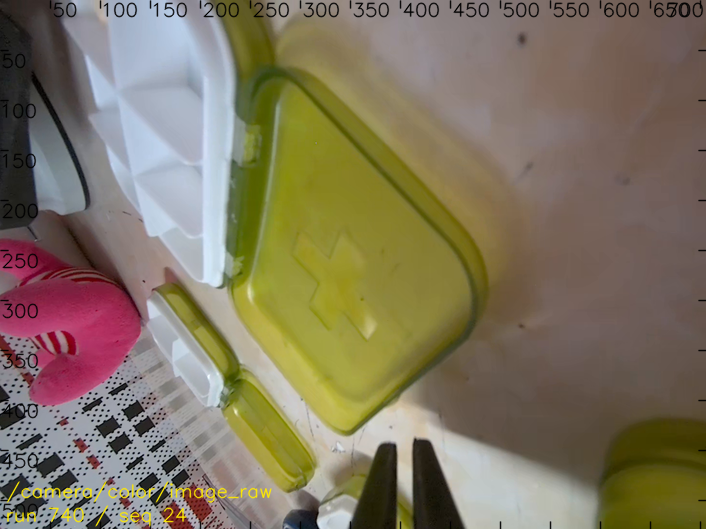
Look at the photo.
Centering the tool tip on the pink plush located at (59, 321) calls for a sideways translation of 27 cm to the left.
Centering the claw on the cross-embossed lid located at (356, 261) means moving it 1 cm to the left and 5 cm up.
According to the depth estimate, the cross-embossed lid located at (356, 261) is 9 cm from the camera.
